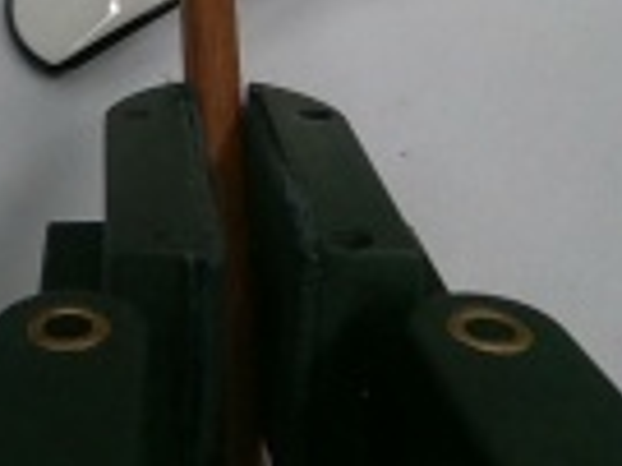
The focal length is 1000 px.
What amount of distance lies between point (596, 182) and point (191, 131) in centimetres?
7.9

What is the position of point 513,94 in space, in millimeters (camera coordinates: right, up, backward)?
(30, 21, -157)

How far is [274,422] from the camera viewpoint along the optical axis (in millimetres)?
87

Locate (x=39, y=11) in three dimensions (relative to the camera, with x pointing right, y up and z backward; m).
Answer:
(-0.039, 0.031, -0.136)

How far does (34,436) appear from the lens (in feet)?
0.198

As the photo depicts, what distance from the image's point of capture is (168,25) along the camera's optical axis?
0.479 feet

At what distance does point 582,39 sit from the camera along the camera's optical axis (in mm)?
164

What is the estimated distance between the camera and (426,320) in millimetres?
76

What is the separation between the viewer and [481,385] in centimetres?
7.0

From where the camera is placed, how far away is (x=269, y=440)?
0.292 ft

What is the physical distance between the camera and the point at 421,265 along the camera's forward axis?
0.264ft

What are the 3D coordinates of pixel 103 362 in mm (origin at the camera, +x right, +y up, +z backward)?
(-14, -9, -67)

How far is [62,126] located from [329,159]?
0.192 ft

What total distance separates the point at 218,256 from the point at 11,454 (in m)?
0.025

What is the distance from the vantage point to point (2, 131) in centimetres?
13.4
